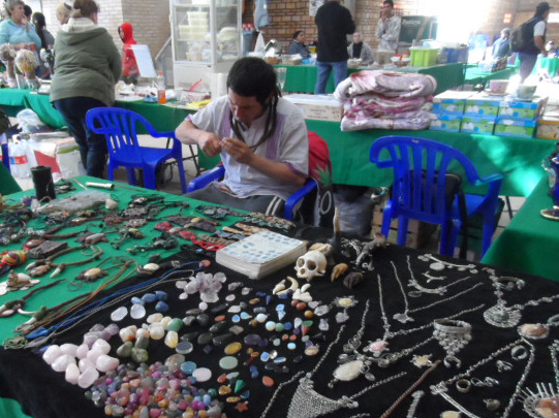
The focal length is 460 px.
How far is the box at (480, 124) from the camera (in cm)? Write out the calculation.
Endpoints: (461, 123), (494, 126)
Physical size ≈ 21.0 cm
Size in the image = √((494 - 461)² + (126 - 123)²) = 33 px
Depth = focal length · physical size / size in the image = 460 · 21.0 / 33 = 292.7 cm
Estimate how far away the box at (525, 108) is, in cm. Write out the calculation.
Endpoints: (499, 108), (544, 108)
Physical size ≈ 26.4 cm
Size in the image = 544 - 499 = 45 px
Depth = focal length · physical size / size in the image = 460 · 26.4 / 45 = 269.9 cm
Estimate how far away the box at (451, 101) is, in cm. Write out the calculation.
Endpoints: (434, 96), (470, 96)
Physical size ≈ 23.1 cm
Size in the image = 470 - 434 = 36 px
Depth = focal length · physical size / size in the image = 460 · 23.1 / 36 = 295.2 cm
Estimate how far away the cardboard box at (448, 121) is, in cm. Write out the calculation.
Endpoints: (432, 120), (461, 123)
Physical size ≈ 18.7 cm
Size in the image = √((461 - 432)² + (123 - 120)²) = 29 px
Depth = focal length · physical size / size in the image = 460 · 18.7 / 29 = 296.6 cm
